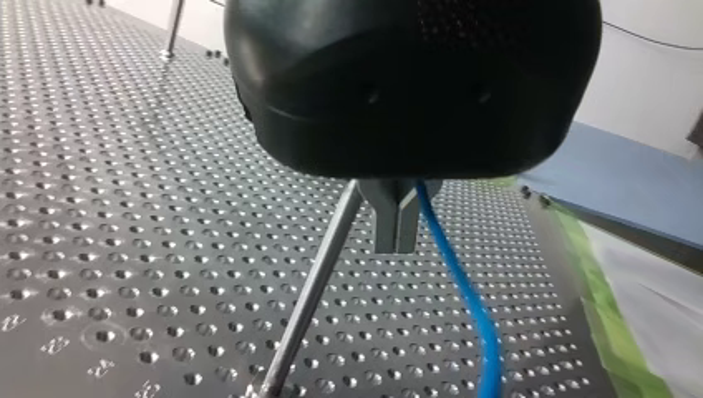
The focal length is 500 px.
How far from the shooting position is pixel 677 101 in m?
1.303

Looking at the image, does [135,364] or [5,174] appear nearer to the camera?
[135,364]

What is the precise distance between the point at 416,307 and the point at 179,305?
0.149m

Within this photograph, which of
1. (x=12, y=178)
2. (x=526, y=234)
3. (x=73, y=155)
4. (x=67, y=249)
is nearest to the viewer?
(x=67, y=249)

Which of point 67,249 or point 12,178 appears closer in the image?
point 67,249

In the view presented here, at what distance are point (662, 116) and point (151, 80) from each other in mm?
1283

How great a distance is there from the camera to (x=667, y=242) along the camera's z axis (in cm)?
79.1

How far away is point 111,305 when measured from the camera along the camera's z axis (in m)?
0.222

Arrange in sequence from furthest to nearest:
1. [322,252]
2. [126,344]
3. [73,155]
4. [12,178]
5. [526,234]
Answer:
[526,234]
[73,155]
[12,178]
[126,344]
[322,252]

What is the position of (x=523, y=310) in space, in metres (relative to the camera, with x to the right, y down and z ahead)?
(0.125, 0.072, 0.380)

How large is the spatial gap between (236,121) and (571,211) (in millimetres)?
527

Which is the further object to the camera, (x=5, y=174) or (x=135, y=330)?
(x=5, y=174)

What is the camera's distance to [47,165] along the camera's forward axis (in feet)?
1.011

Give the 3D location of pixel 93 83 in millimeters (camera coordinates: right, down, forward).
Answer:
(-245, -122, 471)

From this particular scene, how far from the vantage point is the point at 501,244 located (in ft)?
1.641

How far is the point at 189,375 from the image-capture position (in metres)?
0.204

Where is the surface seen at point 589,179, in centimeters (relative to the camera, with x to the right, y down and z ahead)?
(42.1, -6.3, 91.7)

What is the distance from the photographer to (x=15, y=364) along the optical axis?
0.585 feet

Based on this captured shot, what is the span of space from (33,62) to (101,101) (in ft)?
0.289

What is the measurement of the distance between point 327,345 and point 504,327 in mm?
147

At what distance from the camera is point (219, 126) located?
1.635 ft

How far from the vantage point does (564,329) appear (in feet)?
1.248

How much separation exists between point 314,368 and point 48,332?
110 mm
